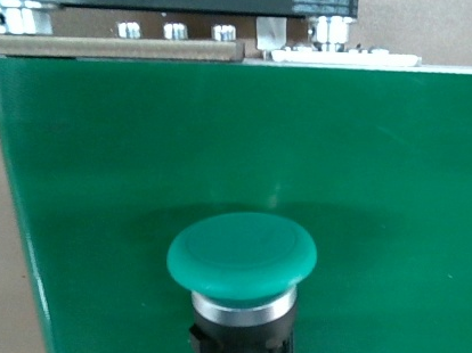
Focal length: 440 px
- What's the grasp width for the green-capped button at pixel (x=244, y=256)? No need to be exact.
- Around 4 cm, I'd say.
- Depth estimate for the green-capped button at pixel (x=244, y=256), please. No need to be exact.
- The camera is 13 cm from the green-capped button at pixel (x=244, y=256).
